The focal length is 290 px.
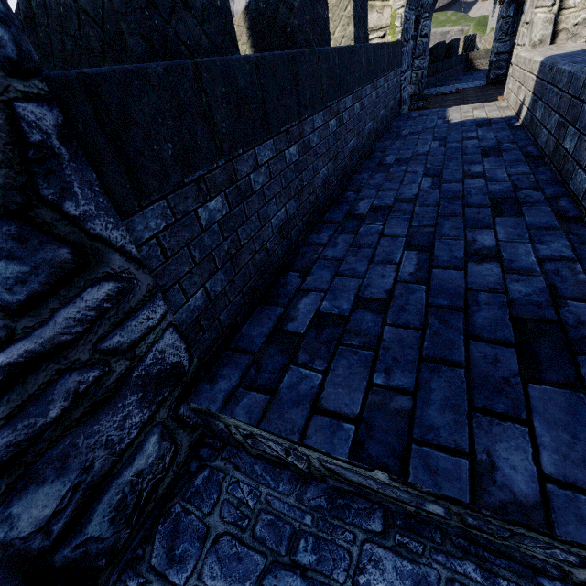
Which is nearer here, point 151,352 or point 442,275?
point 151,352

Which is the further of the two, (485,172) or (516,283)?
(485,172)

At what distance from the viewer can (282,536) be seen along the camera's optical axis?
162cm

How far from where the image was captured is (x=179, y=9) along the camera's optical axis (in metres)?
2.24

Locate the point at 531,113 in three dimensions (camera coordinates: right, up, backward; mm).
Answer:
(4128, 3098, -5070)

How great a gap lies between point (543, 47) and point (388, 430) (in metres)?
9.66

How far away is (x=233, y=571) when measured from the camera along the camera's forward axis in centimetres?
154

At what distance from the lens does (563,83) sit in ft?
12.4

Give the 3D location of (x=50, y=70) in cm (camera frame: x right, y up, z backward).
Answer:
(-194, 178, -235)

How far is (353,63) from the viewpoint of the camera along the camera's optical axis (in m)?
4.24

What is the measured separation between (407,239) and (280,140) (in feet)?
5.22

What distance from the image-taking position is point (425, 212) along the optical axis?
3.42 metres

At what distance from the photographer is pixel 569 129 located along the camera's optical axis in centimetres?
343

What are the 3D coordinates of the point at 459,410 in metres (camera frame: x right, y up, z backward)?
(0.88, -0.62, -1.54)

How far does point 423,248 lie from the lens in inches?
113

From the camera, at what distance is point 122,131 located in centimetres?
133

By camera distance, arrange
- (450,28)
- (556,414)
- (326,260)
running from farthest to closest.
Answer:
(450,28) > (326,260) > (556,414)

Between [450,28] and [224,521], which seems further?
[450,28]

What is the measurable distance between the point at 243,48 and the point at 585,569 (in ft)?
19.9

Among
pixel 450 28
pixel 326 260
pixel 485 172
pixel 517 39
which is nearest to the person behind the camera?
pixel 326 260

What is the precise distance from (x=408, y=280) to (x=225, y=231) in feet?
5.14

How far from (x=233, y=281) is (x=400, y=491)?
1652mm

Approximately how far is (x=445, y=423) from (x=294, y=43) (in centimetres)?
495
